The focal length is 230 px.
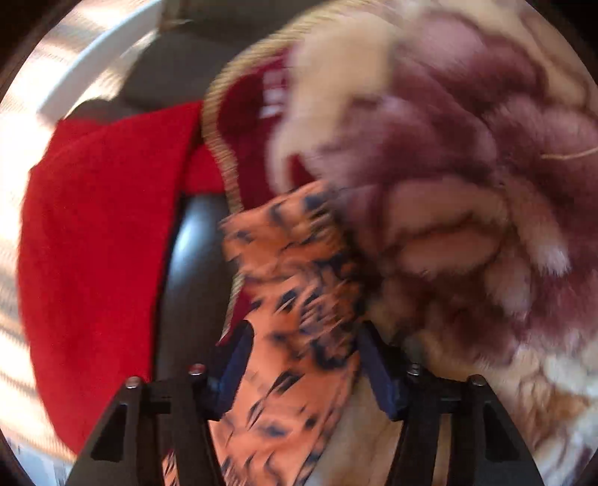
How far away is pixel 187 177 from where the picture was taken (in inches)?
8.29

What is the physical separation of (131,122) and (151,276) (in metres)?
0.22

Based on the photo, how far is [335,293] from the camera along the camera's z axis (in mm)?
113

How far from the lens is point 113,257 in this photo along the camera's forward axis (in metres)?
0.21

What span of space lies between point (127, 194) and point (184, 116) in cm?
11.6

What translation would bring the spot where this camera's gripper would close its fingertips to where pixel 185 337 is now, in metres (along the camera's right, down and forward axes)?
(-0.125, 0.042, 0.082)

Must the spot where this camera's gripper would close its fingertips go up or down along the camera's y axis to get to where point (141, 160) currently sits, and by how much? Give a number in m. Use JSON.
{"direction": "up", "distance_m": 0.157}

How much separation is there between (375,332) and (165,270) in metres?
0.21

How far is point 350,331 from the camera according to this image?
114mm

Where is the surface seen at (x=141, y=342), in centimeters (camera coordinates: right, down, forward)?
(-19.7, 9.8, 21.7)

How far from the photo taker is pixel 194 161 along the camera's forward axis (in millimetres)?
212

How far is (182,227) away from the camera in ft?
0.68

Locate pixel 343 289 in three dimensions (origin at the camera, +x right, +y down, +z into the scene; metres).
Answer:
(0.020, 0.014, 0.114)

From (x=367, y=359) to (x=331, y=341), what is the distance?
0.02 meters

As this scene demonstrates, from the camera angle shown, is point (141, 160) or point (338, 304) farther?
point (141, 160)

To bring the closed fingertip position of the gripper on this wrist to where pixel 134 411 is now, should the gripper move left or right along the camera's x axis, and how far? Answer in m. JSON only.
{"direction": "left", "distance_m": 0.055}

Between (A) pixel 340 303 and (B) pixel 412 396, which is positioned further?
(A) pixel 340 303

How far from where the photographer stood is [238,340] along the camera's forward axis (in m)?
0.10

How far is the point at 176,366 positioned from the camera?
0.21m

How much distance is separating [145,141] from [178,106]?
0.198 feet

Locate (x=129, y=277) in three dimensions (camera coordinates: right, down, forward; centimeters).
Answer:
(-21.1, 1.9, 22.2)

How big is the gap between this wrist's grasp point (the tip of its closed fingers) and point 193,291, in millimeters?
135

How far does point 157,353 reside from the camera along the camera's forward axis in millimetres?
215

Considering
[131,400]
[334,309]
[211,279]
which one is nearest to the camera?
[131,400]

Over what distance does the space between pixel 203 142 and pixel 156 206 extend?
8.7cm

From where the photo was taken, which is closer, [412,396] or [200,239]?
[412,396]

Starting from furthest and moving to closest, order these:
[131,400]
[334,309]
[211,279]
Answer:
[211,279] → [334,309] → [131,400]
